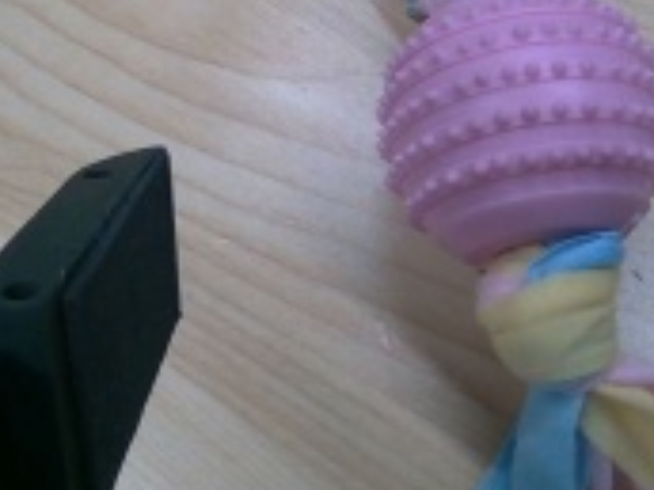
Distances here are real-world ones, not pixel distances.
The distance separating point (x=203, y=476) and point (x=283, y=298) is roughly 0.040m.
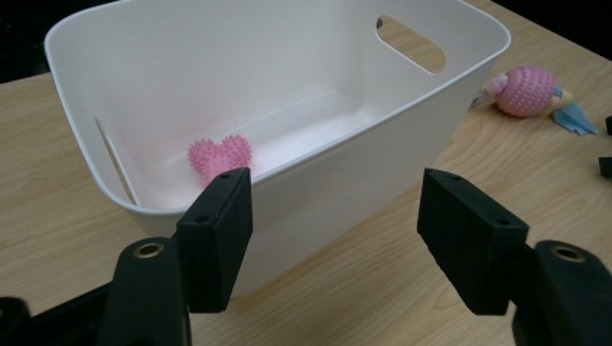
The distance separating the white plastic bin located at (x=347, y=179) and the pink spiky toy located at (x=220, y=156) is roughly 0.142m.
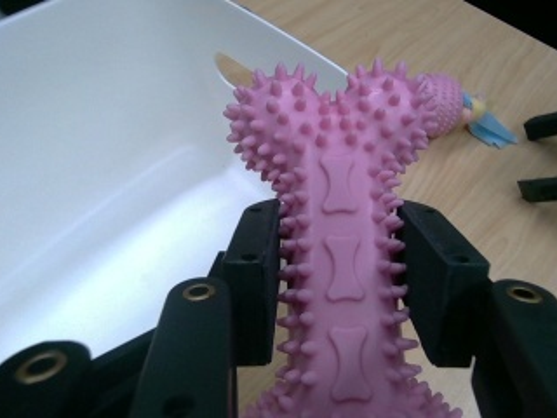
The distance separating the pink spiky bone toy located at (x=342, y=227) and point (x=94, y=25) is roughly 0.220m.
